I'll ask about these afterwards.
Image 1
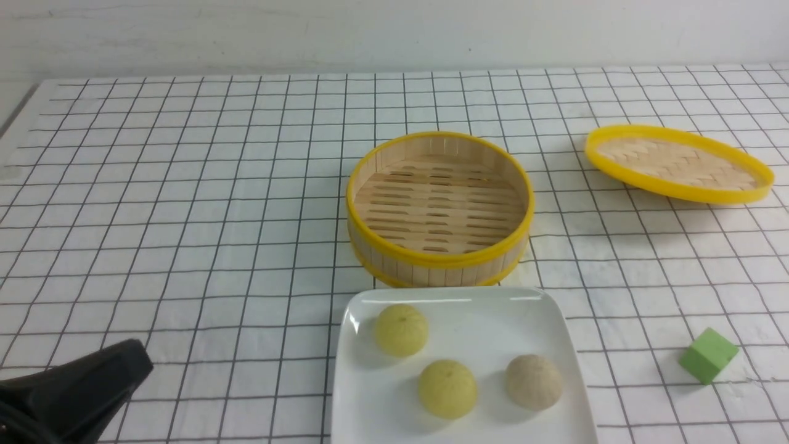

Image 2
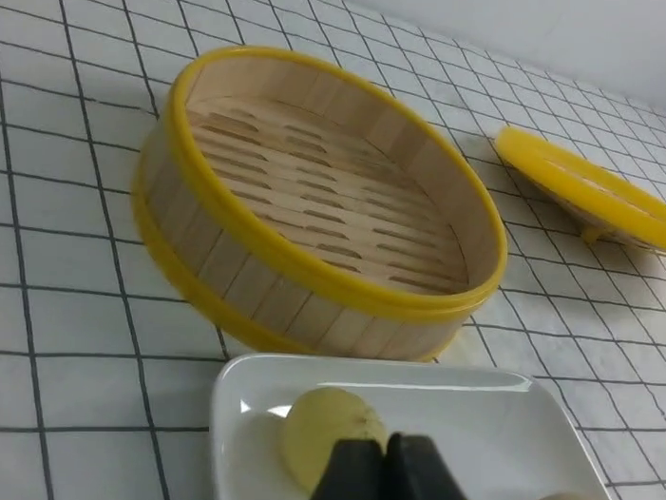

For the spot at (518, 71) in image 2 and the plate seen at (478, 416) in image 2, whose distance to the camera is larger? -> The spot at (518, 71) in image 2
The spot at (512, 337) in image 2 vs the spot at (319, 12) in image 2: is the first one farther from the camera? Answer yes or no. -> No
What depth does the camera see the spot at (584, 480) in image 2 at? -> 0.480 metres
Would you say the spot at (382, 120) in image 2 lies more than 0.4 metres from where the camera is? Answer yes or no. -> Yes
